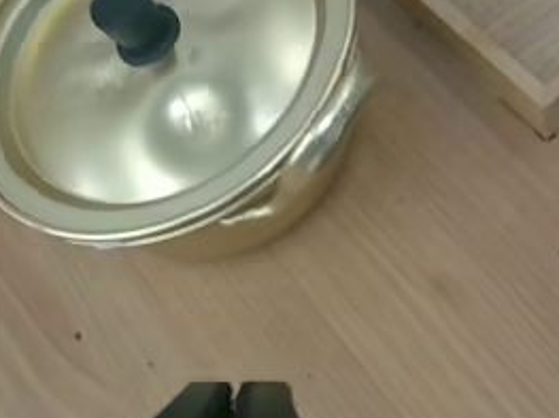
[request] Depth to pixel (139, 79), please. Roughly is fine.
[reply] About 28 centimeters.
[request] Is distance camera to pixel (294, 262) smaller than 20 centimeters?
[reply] Nope
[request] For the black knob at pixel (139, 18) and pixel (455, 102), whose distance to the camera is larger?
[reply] Probably pixel (455, 102).
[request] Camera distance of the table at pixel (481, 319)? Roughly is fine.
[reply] Roughly 29 centimeters.
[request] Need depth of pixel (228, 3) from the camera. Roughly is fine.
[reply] It's about 28 centimeters away.
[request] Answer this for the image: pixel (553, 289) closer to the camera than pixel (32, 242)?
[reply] Yep
